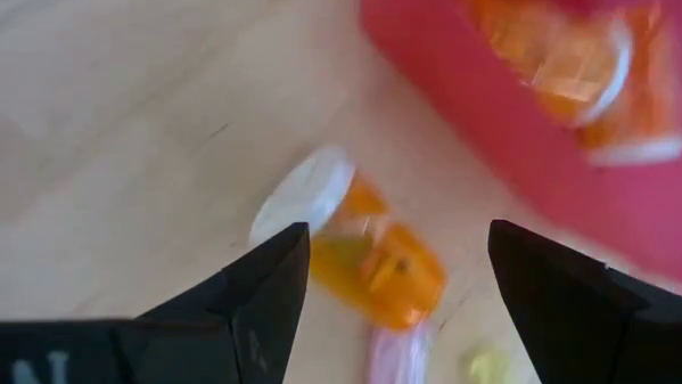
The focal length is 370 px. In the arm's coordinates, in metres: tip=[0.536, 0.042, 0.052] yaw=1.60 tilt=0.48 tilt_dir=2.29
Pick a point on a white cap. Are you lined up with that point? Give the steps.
White cap: pixel (302, 193)
Where the gripper would land: (377, 233)
Offset right in the picture ≈ -0.024 m
Offset up in the picture ≈ 0.014 m
Picture right, in the arm's axes = (cos(yaw), sin(yaw)) = (cos(1.60), sin(1.60)) = (-0.029, 1.000)
Picture up, in the arm's axes = (-sin(yaw), cos(yaw)) = (-1.000, -0.029)
Move = offset right * picture right + offset up * picture up = -0.024 * (-0.029, 1.000) + 0.014 * (-1.000, -0.029) = (-0.013, -0.024) m
New position = tip + move = (0.536, 0.042) + (-0.013, -0.024) = (0.523, 0.018) m
Length of the move = sqrt((-0.013)^2 + (-0.024)^2) = 0.027 m
Lined up (within 0.02 m)? 0.027 >= 0.02, so no
